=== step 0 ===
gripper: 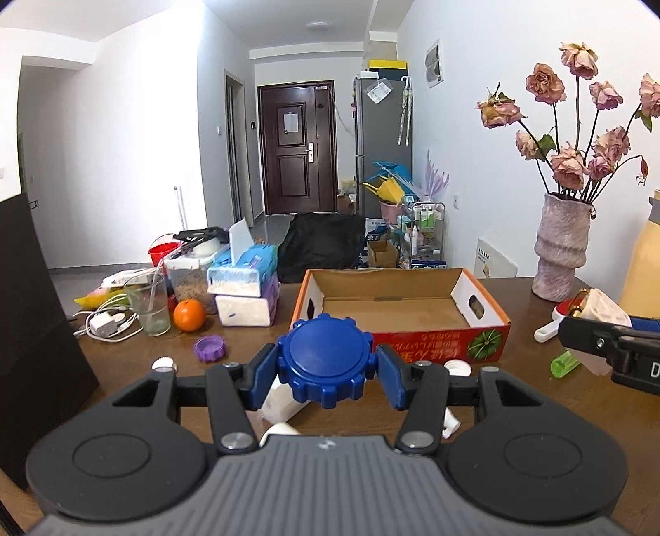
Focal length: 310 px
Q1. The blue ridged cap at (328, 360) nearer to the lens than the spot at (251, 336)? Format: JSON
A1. {"estimate": true}

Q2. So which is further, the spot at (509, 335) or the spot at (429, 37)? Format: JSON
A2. {"estimate": "spot at (429, 37)"}

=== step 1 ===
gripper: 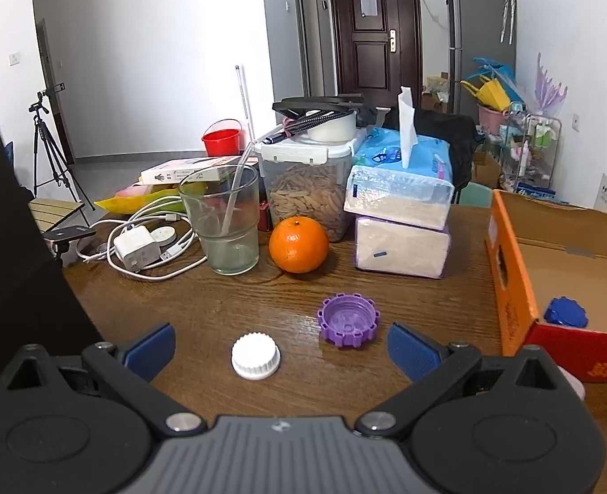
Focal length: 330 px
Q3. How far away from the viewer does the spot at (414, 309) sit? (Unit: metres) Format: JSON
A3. {"estimate_m": 0.3}

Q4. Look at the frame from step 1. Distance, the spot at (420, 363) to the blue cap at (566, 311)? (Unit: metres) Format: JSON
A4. {"estimate_m": 0.3}

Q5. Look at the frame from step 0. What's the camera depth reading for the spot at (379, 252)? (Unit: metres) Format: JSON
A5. {"estimate_m": 2.4}

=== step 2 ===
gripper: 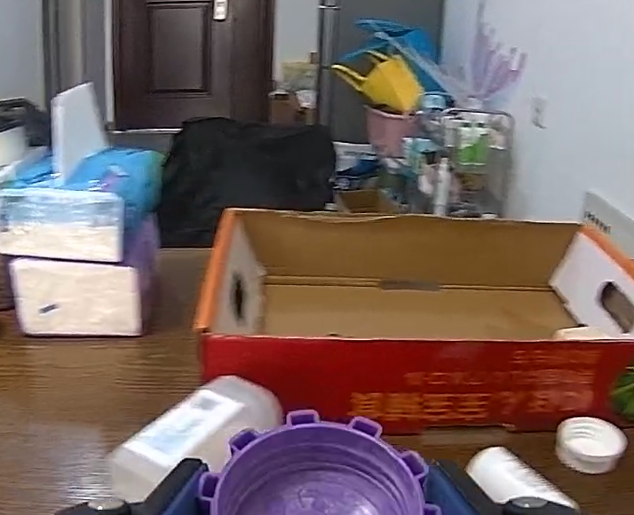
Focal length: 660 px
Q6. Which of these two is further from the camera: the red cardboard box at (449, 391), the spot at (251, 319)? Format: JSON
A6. {"estimate": "spot at (251, 319)"}

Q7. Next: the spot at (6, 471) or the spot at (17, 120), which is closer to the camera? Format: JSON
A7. {"estimate": "spot at (6, 471)"}

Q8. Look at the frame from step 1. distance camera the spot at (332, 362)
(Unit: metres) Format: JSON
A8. {"estimate_m": 0.3}

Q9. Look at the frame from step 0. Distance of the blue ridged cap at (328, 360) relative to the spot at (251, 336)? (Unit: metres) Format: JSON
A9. {"estimate_m": 0.4}

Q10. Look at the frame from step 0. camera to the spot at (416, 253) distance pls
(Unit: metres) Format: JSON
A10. {"estimate_m": 2.2}

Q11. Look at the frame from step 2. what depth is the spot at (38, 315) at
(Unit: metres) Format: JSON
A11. {"estimate_m": 0.5}

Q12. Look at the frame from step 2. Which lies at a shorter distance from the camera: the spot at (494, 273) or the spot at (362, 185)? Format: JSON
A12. {"estimate": "spot at (494, 273)"}

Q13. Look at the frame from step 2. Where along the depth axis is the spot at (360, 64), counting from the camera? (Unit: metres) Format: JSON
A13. {"estimate_m": 2.9}

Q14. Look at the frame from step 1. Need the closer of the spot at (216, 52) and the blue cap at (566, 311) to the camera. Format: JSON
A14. {"estimate": "blue cap at (566, 311)"}

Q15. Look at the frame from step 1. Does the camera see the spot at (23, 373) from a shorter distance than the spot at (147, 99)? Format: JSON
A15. {"estimate": true}

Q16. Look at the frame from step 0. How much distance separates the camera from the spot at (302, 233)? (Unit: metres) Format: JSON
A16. {"estimate_m": 1.9}

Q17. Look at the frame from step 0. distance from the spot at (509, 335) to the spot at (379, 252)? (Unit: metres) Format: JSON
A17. {"estimate_m": 1.9}

